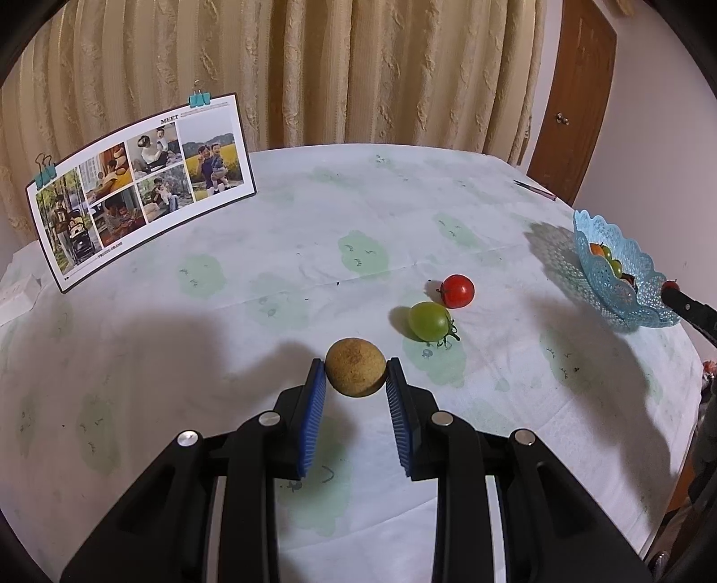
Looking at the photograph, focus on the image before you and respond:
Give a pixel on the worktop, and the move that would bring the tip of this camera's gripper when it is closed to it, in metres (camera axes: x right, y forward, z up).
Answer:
(269,287), offset (-0.069, 0.086, 0.042)

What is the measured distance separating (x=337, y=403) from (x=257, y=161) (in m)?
0.375

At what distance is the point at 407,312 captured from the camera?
20.9cm

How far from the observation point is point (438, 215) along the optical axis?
12.56 inches

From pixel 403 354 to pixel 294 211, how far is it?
20.6 cm

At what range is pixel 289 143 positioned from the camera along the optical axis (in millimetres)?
685

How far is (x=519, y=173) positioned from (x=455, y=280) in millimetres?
524

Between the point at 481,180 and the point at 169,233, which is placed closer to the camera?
the point at 169,233

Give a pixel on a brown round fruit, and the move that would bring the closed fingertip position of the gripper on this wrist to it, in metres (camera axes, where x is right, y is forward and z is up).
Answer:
[355,367], offset (0.001, -0.020, 0.006)

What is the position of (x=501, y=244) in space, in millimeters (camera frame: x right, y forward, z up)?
(173, 289, 61)

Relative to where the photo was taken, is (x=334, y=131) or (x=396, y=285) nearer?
(x=396, y=285)

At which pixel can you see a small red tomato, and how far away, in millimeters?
(457, 290), 204 millimeters

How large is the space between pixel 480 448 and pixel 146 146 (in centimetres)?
37.2

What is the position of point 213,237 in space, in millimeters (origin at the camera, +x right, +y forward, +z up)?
(-150, 262, 62)

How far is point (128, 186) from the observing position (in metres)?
0.214

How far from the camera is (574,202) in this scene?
1.886 meters

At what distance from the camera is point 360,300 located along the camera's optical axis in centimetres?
21.4

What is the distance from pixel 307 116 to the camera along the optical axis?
2.242 ft

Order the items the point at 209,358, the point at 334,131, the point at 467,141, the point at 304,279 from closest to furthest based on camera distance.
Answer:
the point at 209,358
the point at 304,279
the point at 334,131
the point at 467,141

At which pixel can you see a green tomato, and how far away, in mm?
(429, 321), 179 mm

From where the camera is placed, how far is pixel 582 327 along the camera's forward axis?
0.207 metres
